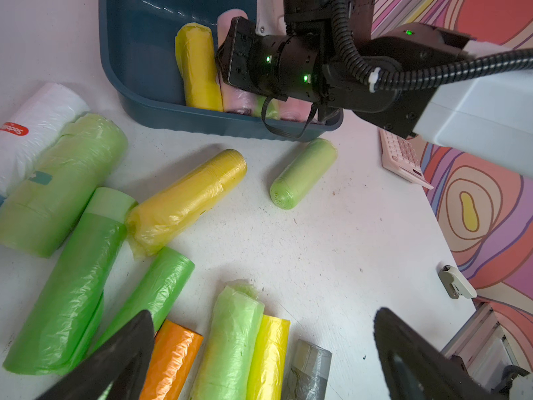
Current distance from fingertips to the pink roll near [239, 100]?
Close to 29 cm.
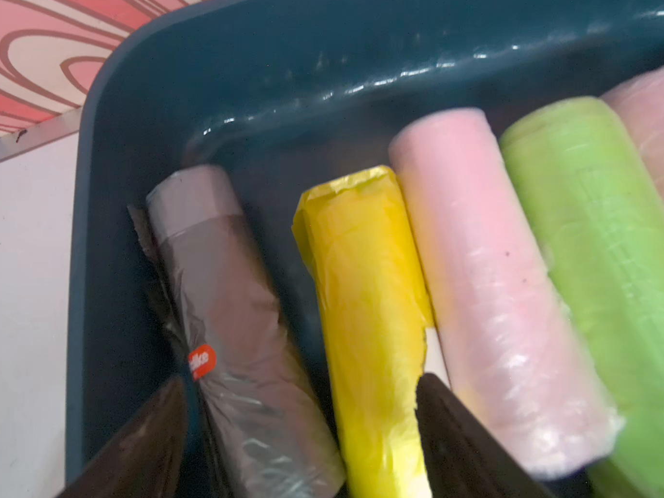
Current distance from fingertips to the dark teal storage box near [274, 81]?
Close to 16 cm.
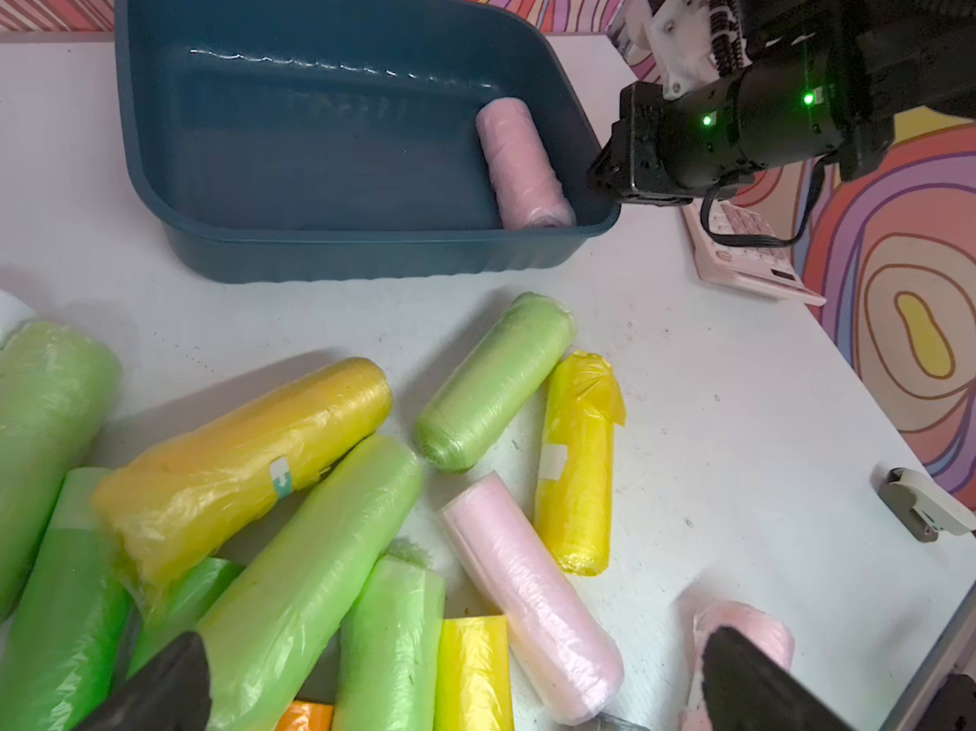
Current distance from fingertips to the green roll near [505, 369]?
Close to 25 cm.
